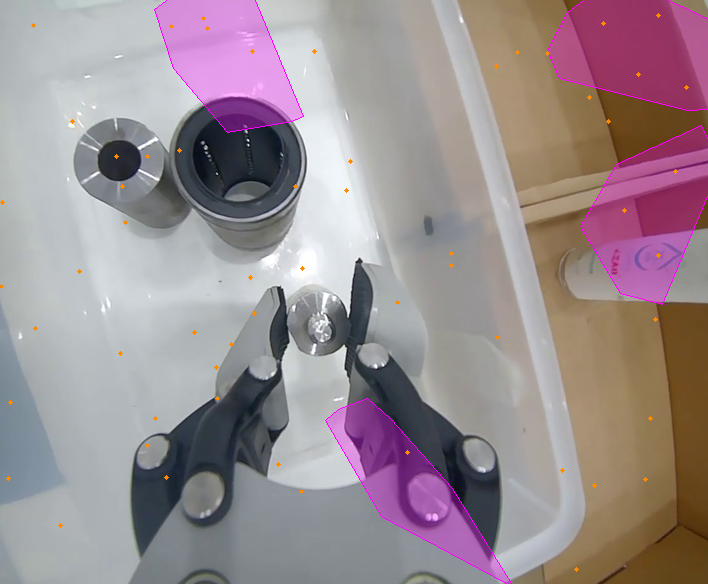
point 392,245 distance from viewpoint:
194 millimetres
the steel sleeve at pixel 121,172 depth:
124 millimetres
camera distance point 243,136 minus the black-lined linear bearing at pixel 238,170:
-31 millimetres
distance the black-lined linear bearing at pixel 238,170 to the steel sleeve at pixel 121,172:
55 millimetres
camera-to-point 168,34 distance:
158 millimetres
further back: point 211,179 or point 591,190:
point 591,190
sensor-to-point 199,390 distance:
174 millimetres
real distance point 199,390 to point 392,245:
149 millimetres
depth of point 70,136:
155 millimetres
